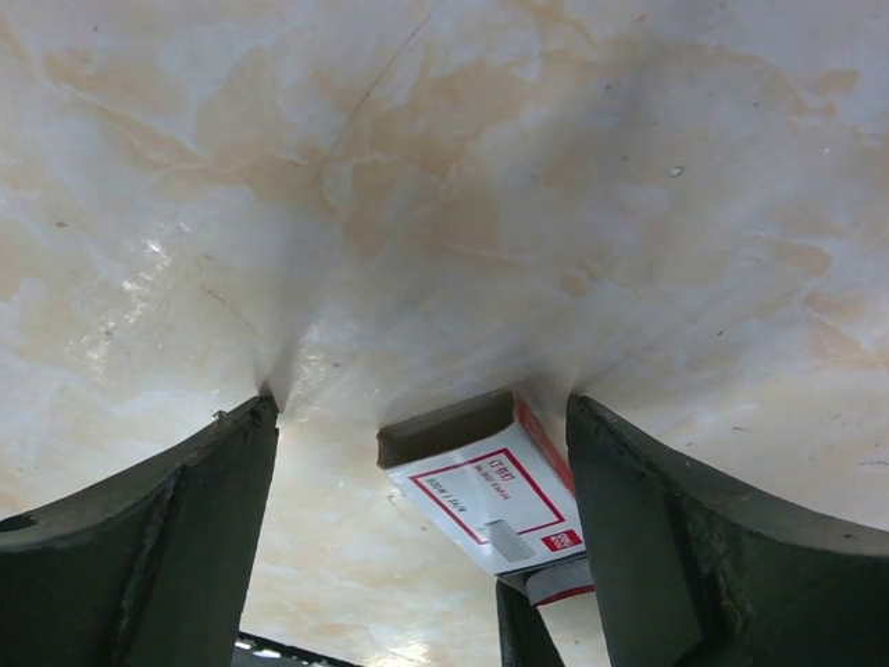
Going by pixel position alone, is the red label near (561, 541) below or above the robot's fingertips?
below
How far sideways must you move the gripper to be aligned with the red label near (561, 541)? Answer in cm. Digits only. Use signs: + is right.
4.2
